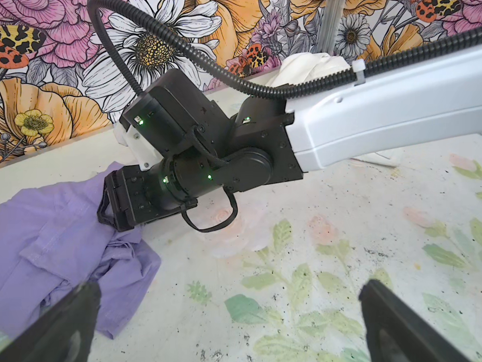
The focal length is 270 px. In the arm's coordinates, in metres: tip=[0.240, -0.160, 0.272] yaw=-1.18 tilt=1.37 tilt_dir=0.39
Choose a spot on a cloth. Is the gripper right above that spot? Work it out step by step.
Cloth: at (43, 247)
Spot straight below the gripper: below the picture
Error right in the picture ≈ -0.222 m
Error up in the picture ≈ 0.142 m
Picture right, in the arm's axes = (cos(yaw), sin(yaw)) = (cos(-1.18), sin(-1.18)) = (0.381, -0.925)
Picture up, in the arm's axes = (-sin(yaw), cos(yaw)) = (0.925, 0.381)
Move = error right * picture right + error up * picture up = -0.222 * (0.381, -0.925) + 0.142 * (0.925, 0.381) = (0.047, 0.259) m
Target = tip + move = (0.240, -0.160) + (0.047, 0.259) = (0.287, 0.099) m
Distance to move = sqrt(0.047^2 + 0.259^2) = 0.263 m
Lined up (within 0.02 m)? 0.263 >= 0.02, so no
